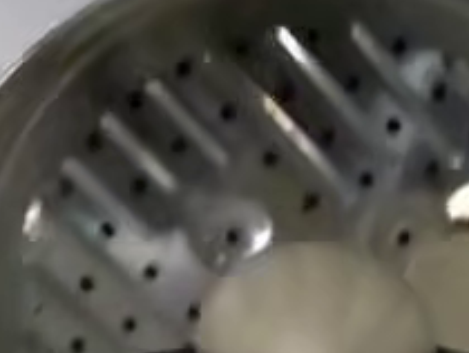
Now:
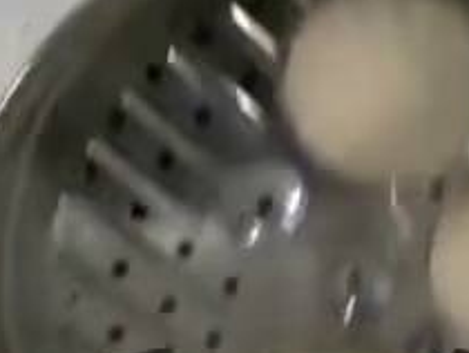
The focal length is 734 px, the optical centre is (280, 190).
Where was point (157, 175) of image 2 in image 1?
[129, 198]
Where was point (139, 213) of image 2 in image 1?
[108, 232]
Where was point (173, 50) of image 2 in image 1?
[155, 82]
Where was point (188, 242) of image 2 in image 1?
[155, 265]
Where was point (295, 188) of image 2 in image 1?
[263, 225]
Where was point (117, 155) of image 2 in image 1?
[91, 174]
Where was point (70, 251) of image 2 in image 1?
[38, 262]
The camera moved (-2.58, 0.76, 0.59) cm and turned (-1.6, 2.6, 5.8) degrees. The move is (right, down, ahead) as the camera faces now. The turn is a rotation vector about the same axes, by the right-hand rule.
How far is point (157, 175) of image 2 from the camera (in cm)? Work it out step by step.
In image 1: (129, 198)
Lens distortion: small
Corrected for the turn = (129, 198) rotated by (1.6, -2.6, -5.8) degrees = (95, 195)
Disparity in x = 95 - 157 = -62 px
Pixels from centre = 95 - 280 = -185 px
Depth = (focal length * move right - pixels from centre * move ahead) / disparity = (734 * (-2.58) - (-185) * 0.59) / (-62) = (-1893.72 - (-109.15)) / (-62) = -1784.57 / (-62) = 28.8 cm
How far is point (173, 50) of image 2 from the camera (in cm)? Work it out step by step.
In image 1: (155, 82)
Lens distortion: small
Corrected for the turn = (155, 82) rotated by (1.6, -2.6, -5.8) degrees = (108, 75)
Disparity in x = 108 - 173 = -65 px
Pixels from centre = 108 - 280 = -172 px
Depth = (focal length * move right - pixels from centre * move ahead) / disparity = (734 * (-2.58) - (-172) * 0.59) / (-65) = (-1893.72 - (-101.48)) / (-65) = -1792.24 / (-65) = 27.6 cm
